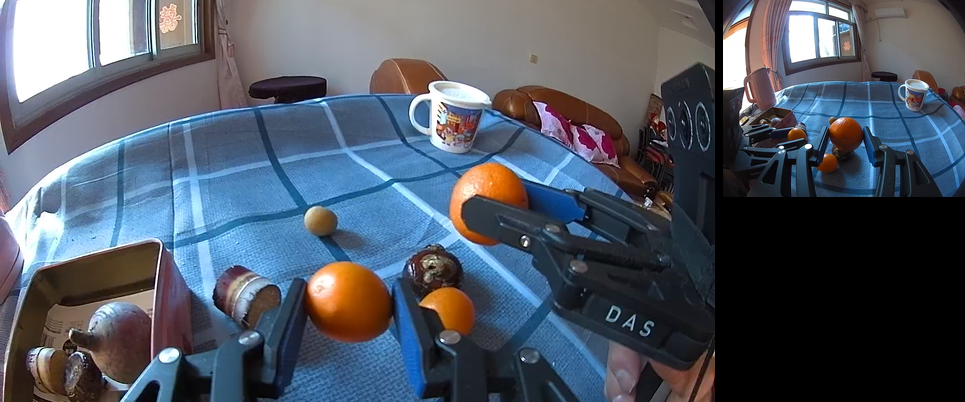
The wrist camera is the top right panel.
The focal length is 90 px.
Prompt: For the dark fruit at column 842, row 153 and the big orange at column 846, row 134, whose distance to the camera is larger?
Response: The dark fruit.

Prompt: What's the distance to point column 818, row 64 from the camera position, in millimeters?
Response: 1374 mm.

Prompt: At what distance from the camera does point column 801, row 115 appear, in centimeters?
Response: 31.0 cm.

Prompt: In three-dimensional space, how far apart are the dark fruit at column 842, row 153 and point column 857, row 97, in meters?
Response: 0.269 m.

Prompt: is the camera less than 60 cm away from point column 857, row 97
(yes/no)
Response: Yes.

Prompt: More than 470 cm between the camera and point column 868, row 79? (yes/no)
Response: No.

